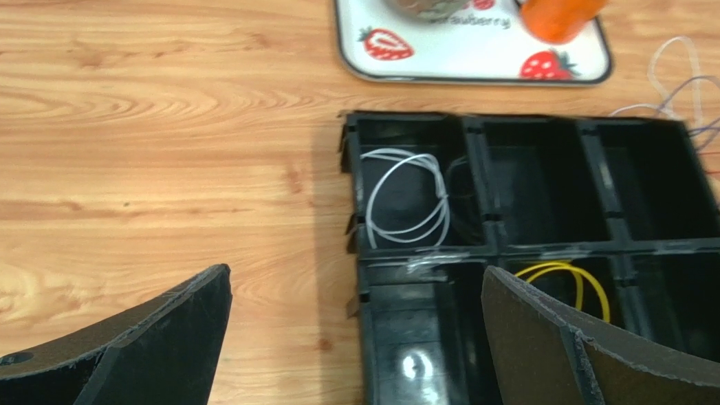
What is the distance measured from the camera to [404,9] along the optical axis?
54.2cm

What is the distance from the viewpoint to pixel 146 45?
0.503m

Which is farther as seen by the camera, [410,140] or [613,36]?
[613,36]

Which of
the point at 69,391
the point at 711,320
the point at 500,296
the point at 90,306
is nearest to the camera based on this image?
the point at 69,391

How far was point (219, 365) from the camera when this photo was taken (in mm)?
389

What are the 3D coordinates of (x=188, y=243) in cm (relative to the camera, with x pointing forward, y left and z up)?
(42.5, 16.4, -4.0)

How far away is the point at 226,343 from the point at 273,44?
338 mm

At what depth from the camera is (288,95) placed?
50.4 centimetres

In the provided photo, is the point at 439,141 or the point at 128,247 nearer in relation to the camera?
the point at 128,247

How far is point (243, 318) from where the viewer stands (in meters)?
0.407

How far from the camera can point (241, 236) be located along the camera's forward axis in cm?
43.6

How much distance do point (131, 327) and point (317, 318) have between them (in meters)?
0.338

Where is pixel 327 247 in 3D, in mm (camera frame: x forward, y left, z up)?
(445, 32, -45)

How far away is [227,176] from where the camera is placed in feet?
1.500

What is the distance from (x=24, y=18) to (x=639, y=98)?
739 mm

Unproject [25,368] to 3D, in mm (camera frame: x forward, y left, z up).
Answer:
(65, 50, -25)

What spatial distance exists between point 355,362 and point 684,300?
350 millimetres

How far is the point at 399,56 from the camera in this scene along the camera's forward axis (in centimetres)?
54.2

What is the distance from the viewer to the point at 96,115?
1.513 feet

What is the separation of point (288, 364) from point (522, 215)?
28.9cm

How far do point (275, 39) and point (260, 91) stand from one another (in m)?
0.075

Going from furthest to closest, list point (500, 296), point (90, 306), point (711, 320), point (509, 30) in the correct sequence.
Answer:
1. point (509, 30)
2. point (711, 320)
3. point (90, 306)
4. point (500, 296)
